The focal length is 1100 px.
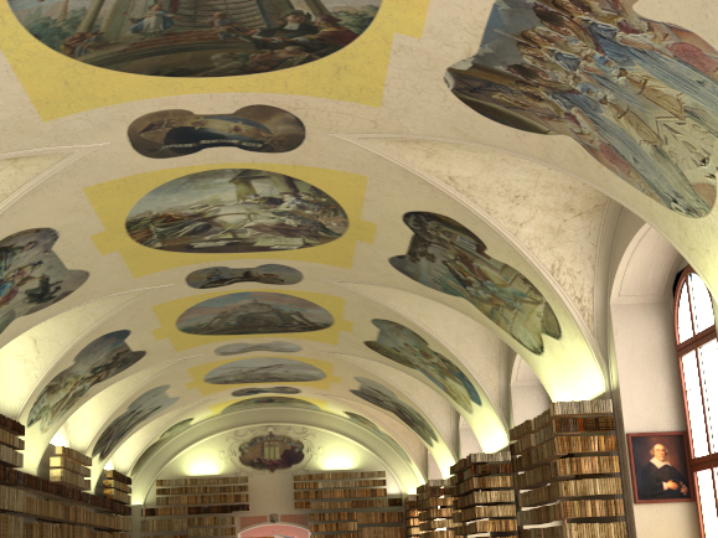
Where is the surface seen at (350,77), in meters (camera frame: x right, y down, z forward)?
(-0.11, -2.29, 13.19)

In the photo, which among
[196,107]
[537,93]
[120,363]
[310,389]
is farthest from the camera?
[310,389]

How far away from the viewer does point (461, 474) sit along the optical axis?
25612mm

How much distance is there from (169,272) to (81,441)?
38.3ft

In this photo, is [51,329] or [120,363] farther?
[120,363]

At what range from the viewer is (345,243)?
19852mm

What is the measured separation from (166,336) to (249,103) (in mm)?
13443

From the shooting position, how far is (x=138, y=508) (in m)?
40.3

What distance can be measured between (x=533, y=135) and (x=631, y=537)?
6.42 metres

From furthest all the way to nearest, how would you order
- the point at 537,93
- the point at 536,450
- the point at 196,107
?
the point at 536,450 → the point at 196,107 → the point at 537,93

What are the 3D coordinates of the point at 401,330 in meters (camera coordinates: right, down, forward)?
(0.94, 1.38, 24.83)

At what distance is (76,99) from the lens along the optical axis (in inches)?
523

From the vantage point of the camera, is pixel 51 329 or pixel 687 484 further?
pixel 51 329

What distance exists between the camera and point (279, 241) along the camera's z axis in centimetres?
2021

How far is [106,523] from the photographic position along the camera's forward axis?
33.0 meters

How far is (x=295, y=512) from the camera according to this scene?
133ft

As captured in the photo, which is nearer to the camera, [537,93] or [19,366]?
[537,93]

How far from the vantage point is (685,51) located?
389 inches

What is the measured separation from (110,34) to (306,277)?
11.1 metres

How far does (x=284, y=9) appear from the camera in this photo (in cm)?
1173

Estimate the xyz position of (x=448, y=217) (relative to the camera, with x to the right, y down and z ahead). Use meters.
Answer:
(1.34, -0.78, 16.82)

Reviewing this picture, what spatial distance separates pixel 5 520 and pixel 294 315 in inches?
325

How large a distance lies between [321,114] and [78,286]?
7.84 meters
